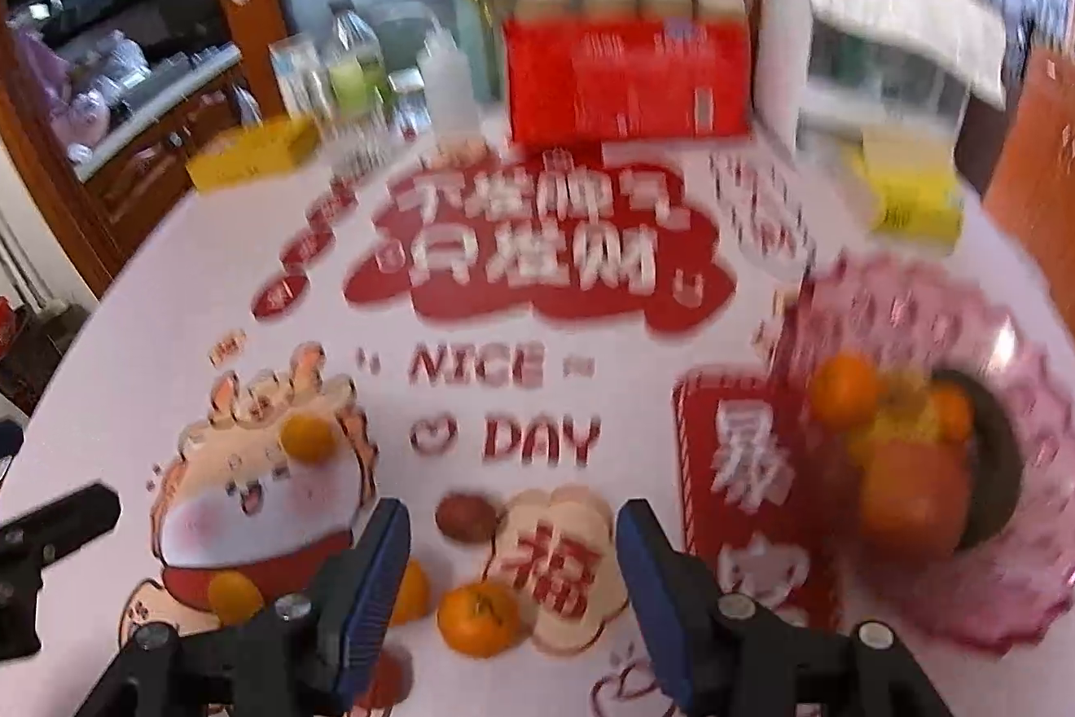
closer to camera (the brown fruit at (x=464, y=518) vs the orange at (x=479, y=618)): orange
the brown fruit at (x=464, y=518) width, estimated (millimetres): 34
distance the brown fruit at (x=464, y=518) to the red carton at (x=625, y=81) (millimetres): 448
